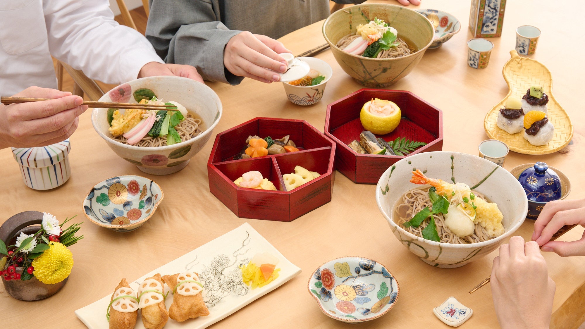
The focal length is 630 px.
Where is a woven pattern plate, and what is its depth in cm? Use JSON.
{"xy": [518, 88], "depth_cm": 106.7}
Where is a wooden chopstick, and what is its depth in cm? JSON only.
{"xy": [553, 237], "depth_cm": 76.0}
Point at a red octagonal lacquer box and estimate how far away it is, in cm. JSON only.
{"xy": [272, 170], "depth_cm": 89.2}
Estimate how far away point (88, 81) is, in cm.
115.0
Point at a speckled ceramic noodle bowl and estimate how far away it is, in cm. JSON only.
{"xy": [451, 174], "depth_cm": 83.8}
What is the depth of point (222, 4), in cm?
118.6
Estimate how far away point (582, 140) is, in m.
0.960
